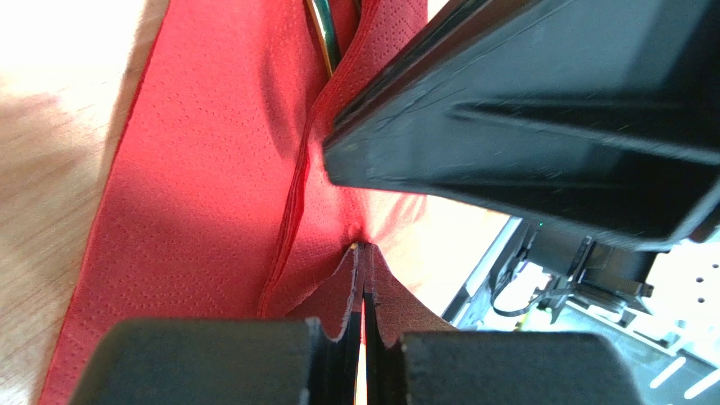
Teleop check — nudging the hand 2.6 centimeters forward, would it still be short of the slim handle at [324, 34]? No
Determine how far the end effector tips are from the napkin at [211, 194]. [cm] 7.4
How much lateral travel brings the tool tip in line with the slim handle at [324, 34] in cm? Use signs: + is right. -1.0
